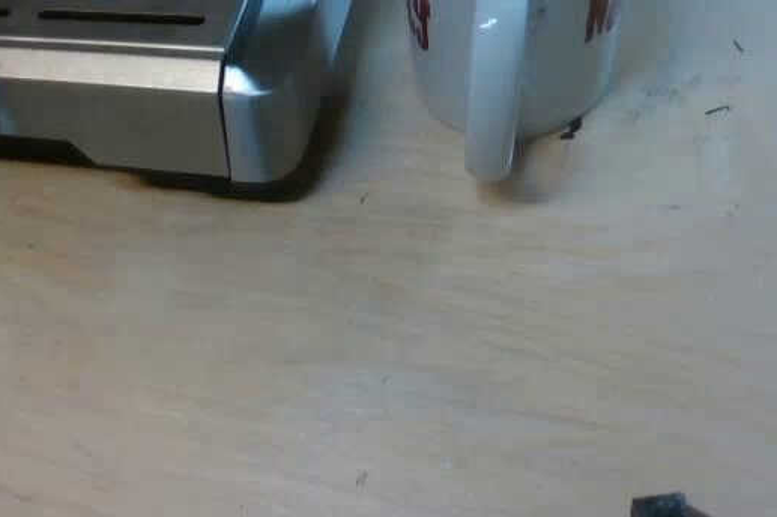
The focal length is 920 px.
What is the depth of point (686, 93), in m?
0.364
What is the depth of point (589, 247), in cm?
33.5
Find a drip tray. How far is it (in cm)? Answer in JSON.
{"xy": [160, 86], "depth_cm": 32.7}
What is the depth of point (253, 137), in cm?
33.2
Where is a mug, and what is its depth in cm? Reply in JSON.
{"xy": [507, 71], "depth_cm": 28.7}
